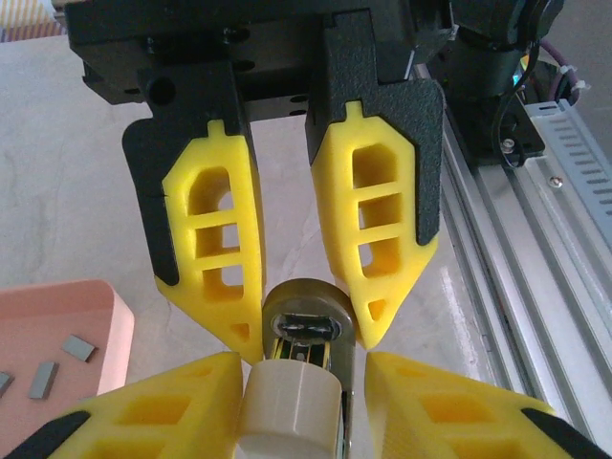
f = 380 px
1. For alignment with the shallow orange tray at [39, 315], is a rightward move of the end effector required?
no
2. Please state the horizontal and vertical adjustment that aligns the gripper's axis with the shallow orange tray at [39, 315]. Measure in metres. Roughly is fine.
left: 0.21 meters / down: 0.12 meters
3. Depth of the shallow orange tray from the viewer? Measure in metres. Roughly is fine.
0.30 meters
